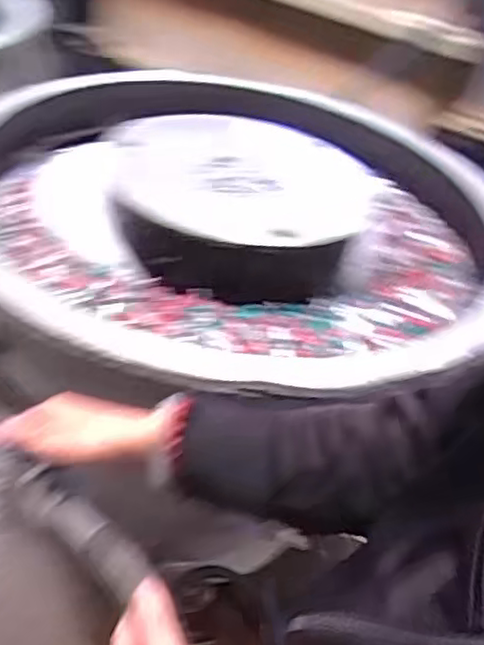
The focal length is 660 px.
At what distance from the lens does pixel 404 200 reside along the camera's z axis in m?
1.395

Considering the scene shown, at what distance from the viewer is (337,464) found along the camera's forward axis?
438 millimetres

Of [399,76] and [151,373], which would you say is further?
[399,76]

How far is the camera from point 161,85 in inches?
56.00

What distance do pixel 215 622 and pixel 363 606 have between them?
3.845 ft

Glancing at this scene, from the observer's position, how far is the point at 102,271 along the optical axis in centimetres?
102.3

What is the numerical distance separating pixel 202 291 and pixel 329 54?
1.437 m

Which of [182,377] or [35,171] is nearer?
[182,377]

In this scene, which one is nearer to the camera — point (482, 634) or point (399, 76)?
point (482, 634)

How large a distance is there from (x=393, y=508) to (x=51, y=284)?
68.0cm

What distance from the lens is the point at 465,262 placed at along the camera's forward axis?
1.231 metres

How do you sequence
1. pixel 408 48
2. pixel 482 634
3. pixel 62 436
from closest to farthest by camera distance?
pixel 482 634 → pixel 62 436 → pixel 408 48

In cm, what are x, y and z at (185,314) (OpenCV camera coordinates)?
(-8.1, -1.2, 93.7)

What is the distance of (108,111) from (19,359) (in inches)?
25.93

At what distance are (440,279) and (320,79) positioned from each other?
1223mm

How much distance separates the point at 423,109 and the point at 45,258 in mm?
1799

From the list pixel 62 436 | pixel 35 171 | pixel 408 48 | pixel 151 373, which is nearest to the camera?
pixel 62 436

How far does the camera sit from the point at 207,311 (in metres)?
0.949

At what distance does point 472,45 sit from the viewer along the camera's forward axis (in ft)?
6.779

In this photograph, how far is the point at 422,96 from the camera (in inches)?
91.35

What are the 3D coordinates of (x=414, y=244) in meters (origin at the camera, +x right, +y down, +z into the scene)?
(0.326, -0.149, 1.265)

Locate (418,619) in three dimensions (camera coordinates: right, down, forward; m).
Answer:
(0.069, 0.116, 0.265)

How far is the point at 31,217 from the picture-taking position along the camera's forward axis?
3.668 feet
